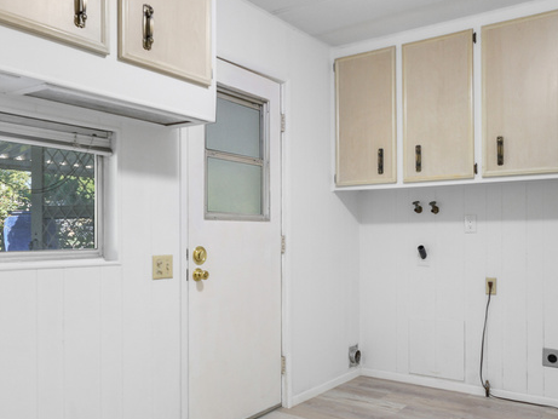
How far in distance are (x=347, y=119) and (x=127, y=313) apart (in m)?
2.00

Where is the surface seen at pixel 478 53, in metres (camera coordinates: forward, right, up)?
(3.19, 1.20, 0.92)

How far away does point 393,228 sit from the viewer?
3868mm

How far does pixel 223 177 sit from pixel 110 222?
806 mm

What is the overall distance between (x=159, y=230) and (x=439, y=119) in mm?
1815

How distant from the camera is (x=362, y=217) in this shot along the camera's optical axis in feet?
13.2

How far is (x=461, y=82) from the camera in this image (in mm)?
3233

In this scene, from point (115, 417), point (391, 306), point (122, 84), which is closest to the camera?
point (122, 84)

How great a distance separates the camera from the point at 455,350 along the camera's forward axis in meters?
3.54

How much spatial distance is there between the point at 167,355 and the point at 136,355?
0.18 meters

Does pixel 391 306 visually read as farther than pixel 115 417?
Yes

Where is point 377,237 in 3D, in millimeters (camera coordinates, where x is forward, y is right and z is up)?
(3950, 732, -212)

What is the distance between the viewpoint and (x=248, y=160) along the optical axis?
3.25 metres

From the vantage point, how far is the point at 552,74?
9.45ft

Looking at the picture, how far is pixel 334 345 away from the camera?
148 inches

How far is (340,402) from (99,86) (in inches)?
93.7

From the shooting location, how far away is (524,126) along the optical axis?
297cm

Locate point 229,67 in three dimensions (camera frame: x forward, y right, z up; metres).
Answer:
(3.09, -0.25, 0.77)

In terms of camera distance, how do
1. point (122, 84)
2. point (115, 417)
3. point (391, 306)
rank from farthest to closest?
point (391, 306) → point (115, 417) → point (122, 84)

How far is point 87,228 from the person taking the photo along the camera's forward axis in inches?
95.5

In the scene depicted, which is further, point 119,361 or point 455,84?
point 455,84

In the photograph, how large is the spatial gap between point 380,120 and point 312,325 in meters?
1.41

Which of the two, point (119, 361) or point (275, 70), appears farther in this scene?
point (275, 70)
